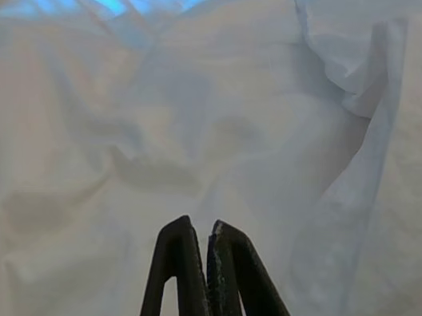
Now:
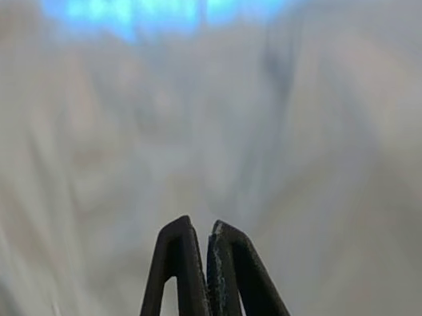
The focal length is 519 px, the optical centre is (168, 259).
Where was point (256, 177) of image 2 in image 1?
[316, 285]
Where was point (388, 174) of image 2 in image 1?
out of view
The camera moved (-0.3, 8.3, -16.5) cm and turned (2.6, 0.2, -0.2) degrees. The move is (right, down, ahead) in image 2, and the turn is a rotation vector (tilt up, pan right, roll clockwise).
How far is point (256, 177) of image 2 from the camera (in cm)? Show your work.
Same point in image 1: (316, 285)
Lens distortion: small
Corrected for the turn = (316, 285) rotated by (-2.6, -0.2, 0.2) degrees = (314, 309)
Parallax in y = 309 − 177 = 132 px
Pixels from centre = 309 − 259 = 50 px
Depth = (focal length × move down − pixels from centre × move ahead) / parallax = (519 × 8.3 − 50 × (-16.5)) / 132 = (4307.7 − (-825)) / 132 = 5132.7 / 132 = 38.9 cm
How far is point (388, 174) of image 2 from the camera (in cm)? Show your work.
Same point in image 1: out of view, so can't triangulate
Estimated depth ≈ 35.4 cm
